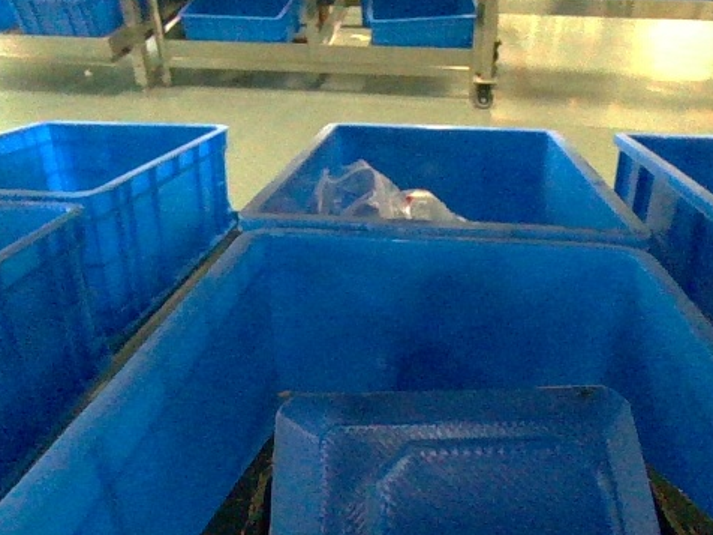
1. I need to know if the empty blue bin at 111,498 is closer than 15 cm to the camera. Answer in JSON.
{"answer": false}
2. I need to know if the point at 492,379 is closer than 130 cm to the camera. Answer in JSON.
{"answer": true}
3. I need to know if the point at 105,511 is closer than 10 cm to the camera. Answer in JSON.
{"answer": false}
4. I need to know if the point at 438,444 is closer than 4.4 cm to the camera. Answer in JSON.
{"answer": false}
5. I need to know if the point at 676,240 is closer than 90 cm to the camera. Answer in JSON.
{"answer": true}
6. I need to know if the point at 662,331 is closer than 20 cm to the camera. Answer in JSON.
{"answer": false}
